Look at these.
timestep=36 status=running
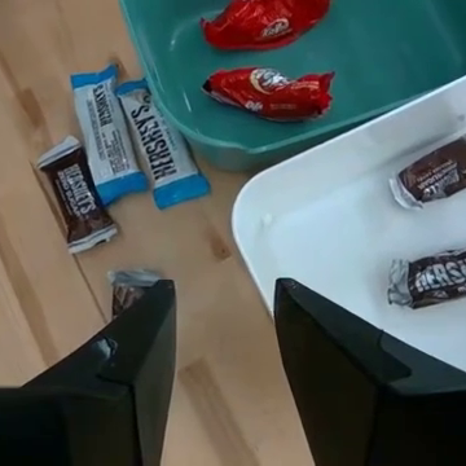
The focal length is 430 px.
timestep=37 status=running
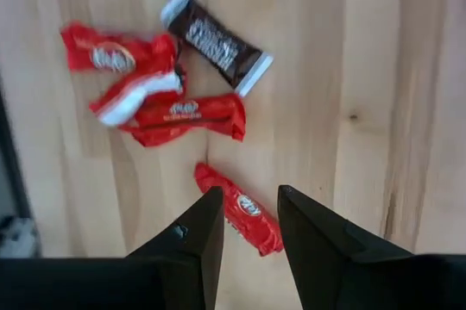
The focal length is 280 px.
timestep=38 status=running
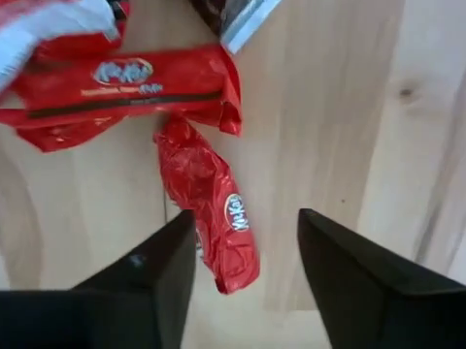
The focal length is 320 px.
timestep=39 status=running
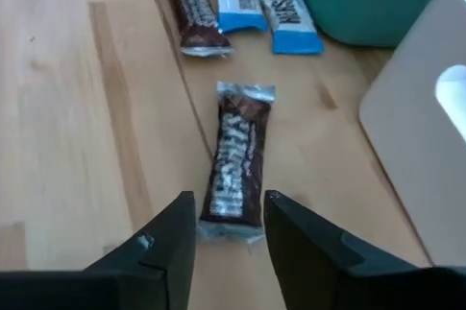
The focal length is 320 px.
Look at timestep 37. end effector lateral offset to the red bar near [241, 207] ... left by 0.4 centimeters
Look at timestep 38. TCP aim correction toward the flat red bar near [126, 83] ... left by 4.3 centimeters / up by 4.7 centimeters
